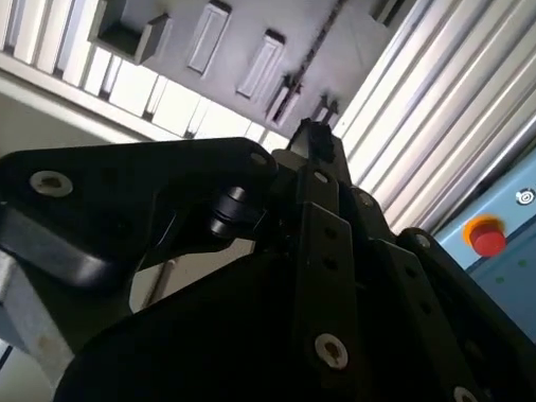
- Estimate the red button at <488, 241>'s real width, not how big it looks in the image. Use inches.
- Roughly 1.1 inches.
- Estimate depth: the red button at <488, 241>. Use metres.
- About 0.370 metres.
